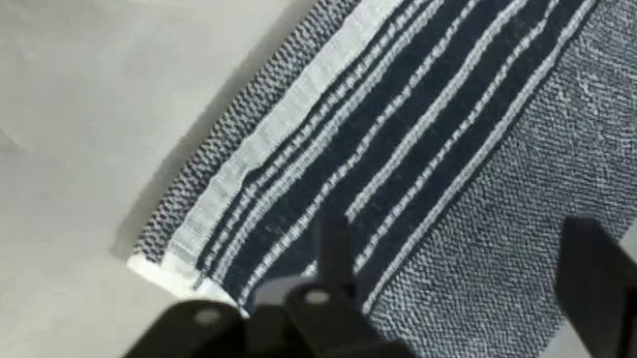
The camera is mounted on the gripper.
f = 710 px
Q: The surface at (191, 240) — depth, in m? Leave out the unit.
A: 0.314
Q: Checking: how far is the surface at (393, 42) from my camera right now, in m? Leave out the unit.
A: 0.335
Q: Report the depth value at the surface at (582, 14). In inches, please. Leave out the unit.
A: 15.1
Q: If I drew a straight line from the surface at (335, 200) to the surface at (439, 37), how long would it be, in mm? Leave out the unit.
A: 95
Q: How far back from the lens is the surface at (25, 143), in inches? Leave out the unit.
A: 10.8
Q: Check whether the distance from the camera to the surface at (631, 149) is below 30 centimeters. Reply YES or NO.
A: NO
